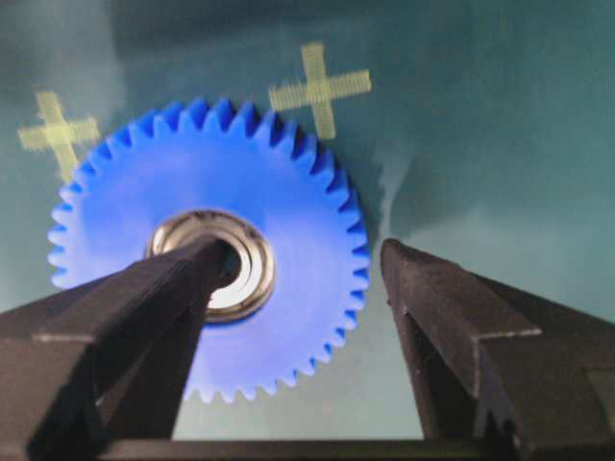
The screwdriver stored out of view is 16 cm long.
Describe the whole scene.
A blue gear with a metallic ring off to one side of its face sits on a dark greenish surface. Two pale yellow cross-shaped marks are on the surface near it. Two dark gripper fingers reach in from the bottom of the photo.

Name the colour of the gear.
The gear is blue.

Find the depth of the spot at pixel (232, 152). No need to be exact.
150 mm

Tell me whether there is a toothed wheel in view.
Yes, there is.

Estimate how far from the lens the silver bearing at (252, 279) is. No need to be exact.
166 mm

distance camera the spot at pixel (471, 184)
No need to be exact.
171 mm

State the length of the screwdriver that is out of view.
16 cm

